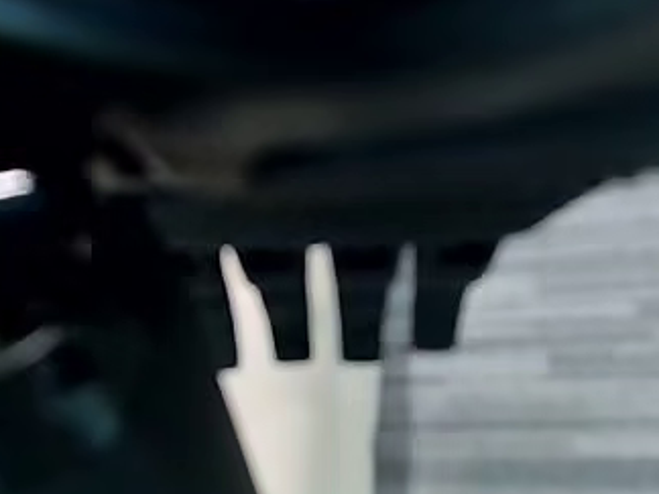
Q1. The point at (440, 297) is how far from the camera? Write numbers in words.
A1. Five inches.

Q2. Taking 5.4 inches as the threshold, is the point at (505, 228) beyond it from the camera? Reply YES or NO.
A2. NO.

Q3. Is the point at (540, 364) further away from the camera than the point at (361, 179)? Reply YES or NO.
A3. YES.

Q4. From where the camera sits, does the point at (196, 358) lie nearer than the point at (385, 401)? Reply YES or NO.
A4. YES.

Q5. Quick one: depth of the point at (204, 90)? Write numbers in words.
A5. Two inches.

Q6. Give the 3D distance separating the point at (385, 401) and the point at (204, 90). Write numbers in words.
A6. Twenty-eight inches.

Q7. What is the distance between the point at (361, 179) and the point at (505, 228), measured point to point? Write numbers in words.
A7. One inch.

